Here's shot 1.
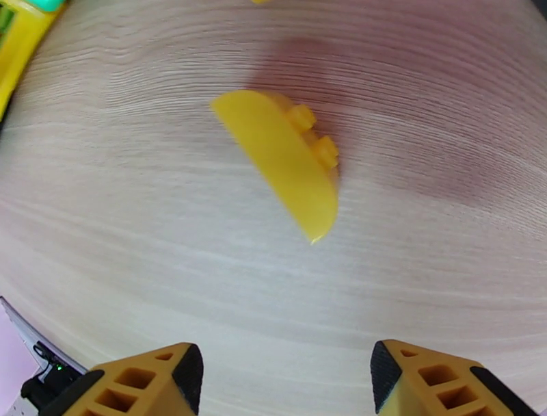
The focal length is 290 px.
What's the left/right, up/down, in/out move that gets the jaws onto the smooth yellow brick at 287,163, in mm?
left 1; up 56; forward 35
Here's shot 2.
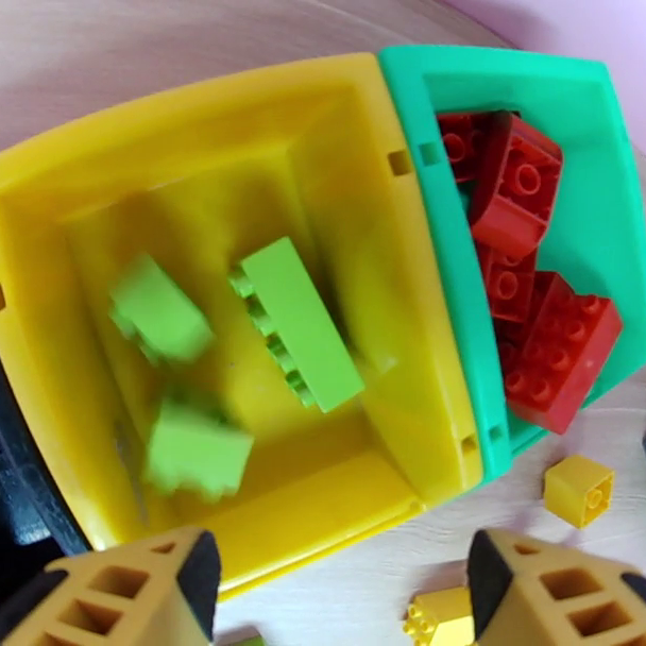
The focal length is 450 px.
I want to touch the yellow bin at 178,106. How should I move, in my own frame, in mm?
left 41; up 90; forward 50
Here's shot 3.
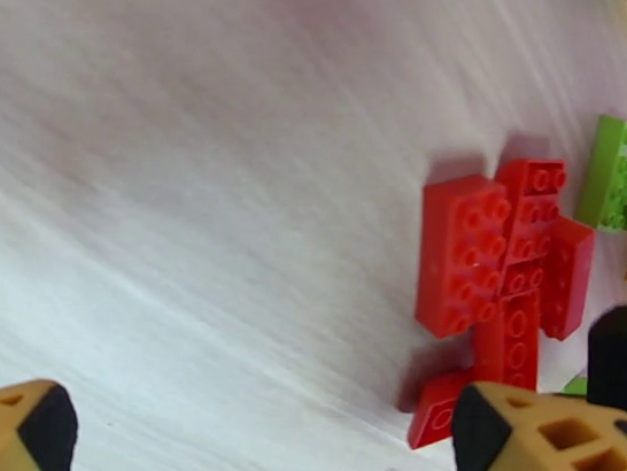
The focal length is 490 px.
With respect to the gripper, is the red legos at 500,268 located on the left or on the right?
right
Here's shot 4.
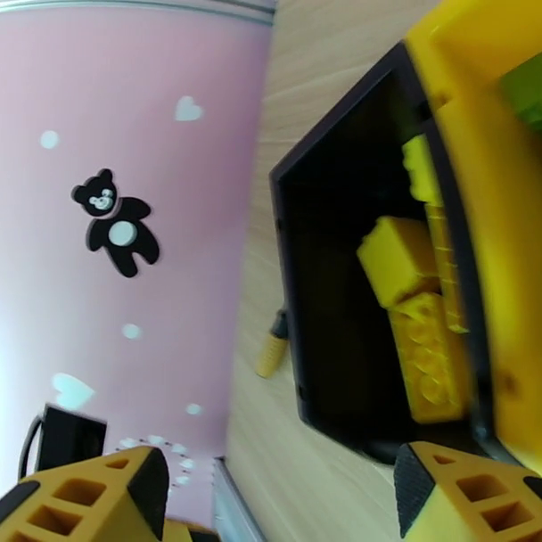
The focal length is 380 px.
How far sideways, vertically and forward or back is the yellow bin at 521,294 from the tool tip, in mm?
right 65; up 42; forward 17
